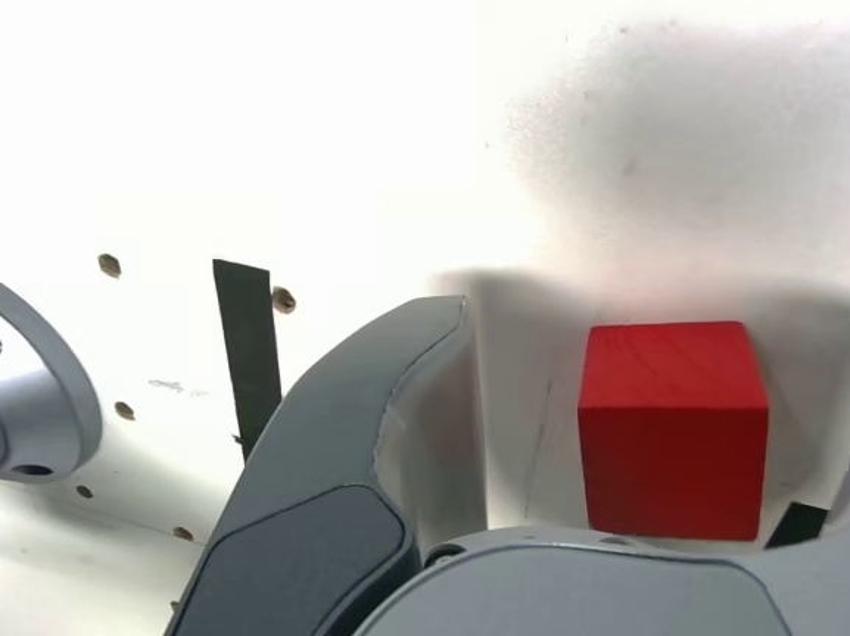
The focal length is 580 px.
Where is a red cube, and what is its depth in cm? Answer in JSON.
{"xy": [672, 398], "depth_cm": 12.2}
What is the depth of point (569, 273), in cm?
15.6
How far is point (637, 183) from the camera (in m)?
0.140
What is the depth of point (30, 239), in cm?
19.6
